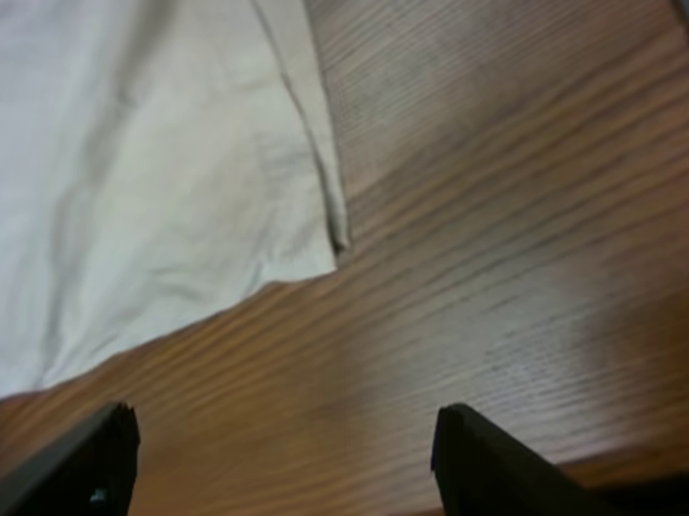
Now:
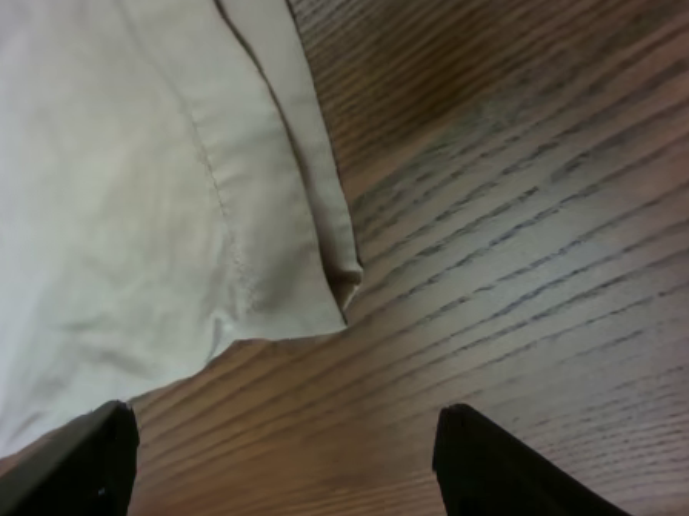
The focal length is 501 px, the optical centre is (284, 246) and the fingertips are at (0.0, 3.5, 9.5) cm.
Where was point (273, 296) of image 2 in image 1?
[296, 247]
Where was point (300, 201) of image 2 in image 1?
[318, 192]
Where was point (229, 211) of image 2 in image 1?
[275, 194]
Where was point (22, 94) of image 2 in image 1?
[163, 118]
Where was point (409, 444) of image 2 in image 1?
[371, 379]
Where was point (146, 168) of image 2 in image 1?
[226, 169]
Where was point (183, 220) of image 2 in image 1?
[245, 199]
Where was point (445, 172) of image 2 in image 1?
[401, 187]
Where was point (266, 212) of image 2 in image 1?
[297, 196]
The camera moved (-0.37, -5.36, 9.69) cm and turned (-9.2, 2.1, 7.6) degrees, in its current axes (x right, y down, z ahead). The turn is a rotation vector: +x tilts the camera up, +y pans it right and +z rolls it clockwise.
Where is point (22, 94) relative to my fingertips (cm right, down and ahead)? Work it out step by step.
Same point in image 1: (163, 118)
Lens distortion: small
Without the rotation = (163, 118) rotated by (9.2, -2.1, -7.6) degrees = (114, 46)
Disparity in x = 114 - 22 = 92 px
Pixels from centre = 114 - 284 = -170 px
Depth = (focal length * move right - pixels from centre * move ahead) / disparity = (501 * (-0.37) - (-170) * 9.69) / 92 = (-185.37 - (-1647.3)) / 92 = 1461.93 / 92 = 15.9 cm
Right of the camera = (x - centre x) * depth / focal length = (22 - 284) * 15.9 / 501 = -8.3 cm
Down from the camera = (y - centre y) * depth / focal length = (94 - 246) * 15.9 / 501 = -4.8 cm
Offset = (right, down, depth) - fingertips = (-8.3, -4.8, 15.9) - (0.0, 3.5, 9.5) = (-8.3, -8.3, 6.4) cm
Between the fingers? no
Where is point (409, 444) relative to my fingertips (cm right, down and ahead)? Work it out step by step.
Same point in image 1: (371, 379)
Lens distortion: small
Without the rotation = (371, 379) rotated by (9.2, -2.1, -7.6) degrees = (361, 284)
Disparity in y = 284 - 444 = -160 px
Pixels from centre = 284 - 246 = 38 px
Depth = (focal length * move down - pixels from centre * move ahead) / disparity = (501 * (-5.36) - 38 * 9.69) / (-160) = (-2685.36 - 368.22) / (-160) = -3053.58 / (-160) = 19.1 cm
Right of the camera = (x - centre x) * depth / focal length = (409 - 284) * 19.1 / 501 = 4.8 cm
Down from the camera = (y - centre y) * depth / focal length = (444 - 246) * 19.1 / 501 = 7.5 cm
Offset = (right, down, depth) - fingertips = (4.8, 7.5, 19.1) - (0.0, 3.5, 9.5) = (4.8, 4.0, 9.6) cm
Between the fingers? no
